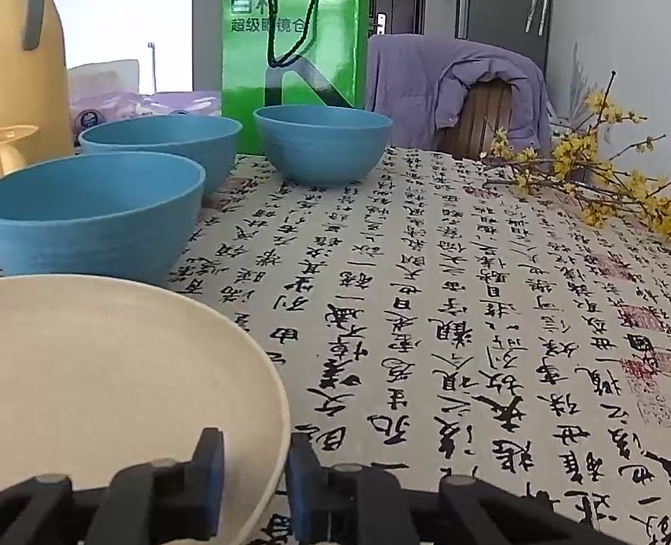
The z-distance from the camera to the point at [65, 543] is seven centimetres.
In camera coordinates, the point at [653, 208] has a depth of fifty-one centimetres.
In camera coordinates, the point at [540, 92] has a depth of one hundred twelve centimetres.
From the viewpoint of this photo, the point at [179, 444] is sixteen centimetres away.
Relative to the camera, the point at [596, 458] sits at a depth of twenty-one centimetres.
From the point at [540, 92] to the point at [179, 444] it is one hundred twenty centimetres.
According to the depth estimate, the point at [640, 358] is twenty-nine centimetres from the camera.
